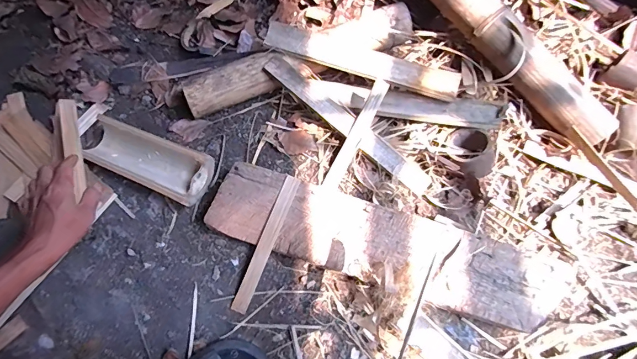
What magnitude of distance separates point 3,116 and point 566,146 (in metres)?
1.013

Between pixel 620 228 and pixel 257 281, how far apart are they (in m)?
0.604

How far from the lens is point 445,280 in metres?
0.570

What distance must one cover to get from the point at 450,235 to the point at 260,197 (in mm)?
304

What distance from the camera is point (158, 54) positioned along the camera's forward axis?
0.810 meters

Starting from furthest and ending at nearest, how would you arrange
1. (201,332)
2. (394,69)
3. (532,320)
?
(394,69), (201,332), (532,320)

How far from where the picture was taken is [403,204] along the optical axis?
0.658m

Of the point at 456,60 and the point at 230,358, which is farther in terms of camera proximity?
the point at 456,60

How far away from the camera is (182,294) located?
62.6 centimetres

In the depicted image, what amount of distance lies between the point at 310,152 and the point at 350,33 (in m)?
0.232

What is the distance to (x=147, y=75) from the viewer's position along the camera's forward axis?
74.0 cm

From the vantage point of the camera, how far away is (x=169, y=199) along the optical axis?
2.207 feet

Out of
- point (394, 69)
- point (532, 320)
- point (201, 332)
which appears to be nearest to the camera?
point (532, 320)

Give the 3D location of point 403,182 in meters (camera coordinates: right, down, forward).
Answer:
(0.145, 0.005, 0.660)

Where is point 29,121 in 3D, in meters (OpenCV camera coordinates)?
(-0.535, -0.108, 0.714)

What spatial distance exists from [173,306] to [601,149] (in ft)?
2.530

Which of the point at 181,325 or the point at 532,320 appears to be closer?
the point at 532,320

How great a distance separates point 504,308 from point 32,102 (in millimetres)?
893

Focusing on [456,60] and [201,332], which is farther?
[456,60]

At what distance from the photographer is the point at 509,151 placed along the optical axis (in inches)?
27.02

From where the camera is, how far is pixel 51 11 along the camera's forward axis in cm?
80.0

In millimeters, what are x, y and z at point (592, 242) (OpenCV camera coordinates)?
(451, 103, 636)

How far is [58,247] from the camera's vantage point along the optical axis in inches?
17.34
